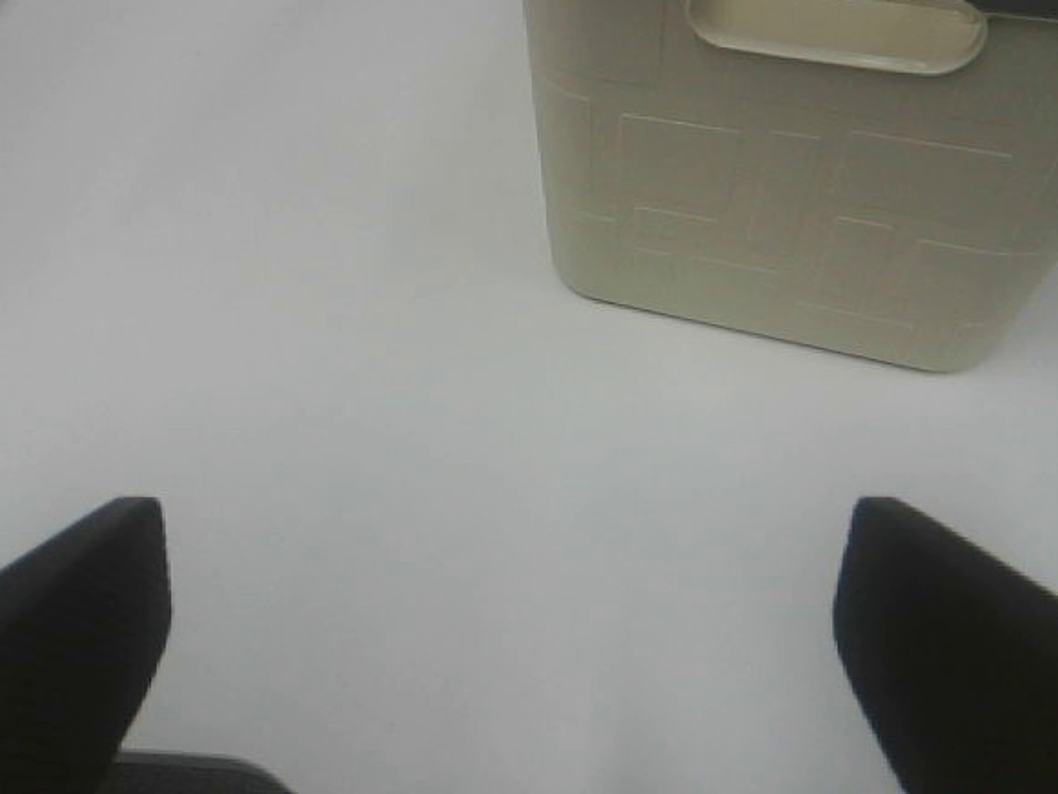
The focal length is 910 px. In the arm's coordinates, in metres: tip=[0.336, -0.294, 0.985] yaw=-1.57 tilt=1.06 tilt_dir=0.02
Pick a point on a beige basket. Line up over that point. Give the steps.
Beige basket: pixel (776, 175)
Where the gripper would land: below the picture
Gap right in the picture ~ 0.108 m
Gap up in the picture ~ 0.220 m
Picture right, in the arm's axes = (cos(yaw), sin(yaw)) = (cos(-1.57), sin(-1.57)) = (0.001, -1.000)
Picture up, in the arm's axes = (-sin(yaw), cos(yaw)) = (1.000, 0.001)
Move = gap right * picture right + gap up * picture up = 0.108 * (0.001, -1.000) + 0.220 * (1.000, 0.001) = (0.220, -0.108) m
Target = tip + move = (0.336, -0.294) + (0.220, -0.108) = (0.556, -0.402) m
Length of the move = sqrt(0.220**2 + (-0.108)**2) = 0.245 m
Lined up to begin with (within 0.02 m)? 0.245 >= 0.02, so no
